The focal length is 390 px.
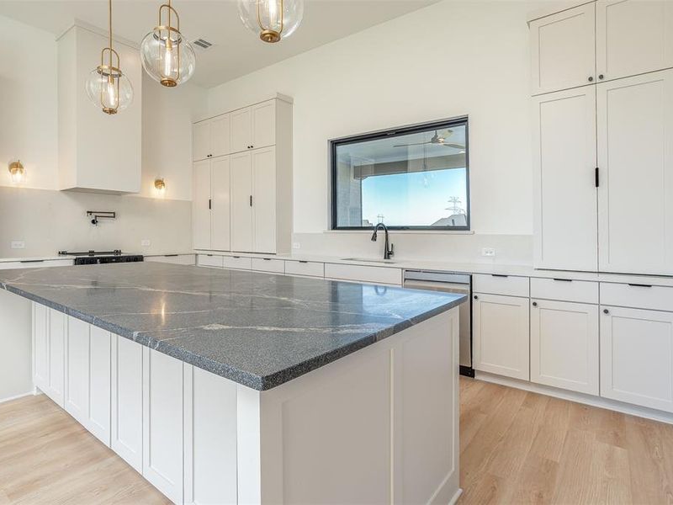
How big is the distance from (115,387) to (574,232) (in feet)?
9.59

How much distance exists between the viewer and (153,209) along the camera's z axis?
5.32 meters

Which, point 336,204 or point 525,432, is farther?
point 336,204

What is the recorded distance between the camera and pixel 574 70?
2720 millimetres

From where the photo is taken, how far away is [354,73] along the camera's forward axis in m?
4.33

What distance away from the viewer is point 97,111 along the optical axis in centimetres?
424

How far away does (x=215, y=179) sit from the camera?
538 centimetres

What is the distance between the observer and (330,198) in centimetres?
456

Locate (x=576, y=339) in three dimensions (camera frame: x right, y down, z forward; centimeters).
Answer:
(159, 58, 264)

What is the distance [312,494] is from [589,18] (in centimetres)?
326

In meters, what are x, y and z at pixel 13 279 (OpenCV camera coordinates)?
(-1.72, 0.15, 2.02)

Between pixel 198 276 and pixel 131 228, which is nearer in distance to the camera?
pixel 198 276

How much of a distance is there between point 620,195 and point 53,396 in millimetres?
3801

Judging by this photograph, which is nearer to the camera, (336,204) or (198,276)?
(198,276)

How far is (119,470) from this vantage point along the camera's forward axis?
1.87 m

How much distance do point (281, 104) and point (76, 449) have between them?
3983 mm

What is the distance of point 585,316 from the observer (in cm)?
261

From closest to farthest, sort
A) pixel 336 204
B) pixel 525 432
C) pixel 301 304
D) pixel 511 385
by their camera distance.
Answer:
pixel 301 304 → pixel 525 432 → pixel 511 385 → pixel 336 204

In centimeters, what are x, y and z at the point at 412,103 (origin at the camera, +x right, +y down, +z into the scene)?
(76, -148, 392)

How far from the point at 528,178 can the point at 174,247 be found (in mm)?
4580

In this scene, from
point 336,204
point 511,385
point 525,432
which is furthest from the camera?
point 336,204

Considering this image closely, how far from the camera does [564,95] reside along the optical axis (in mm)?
2754

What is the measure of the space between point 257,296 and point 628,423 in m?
2.39
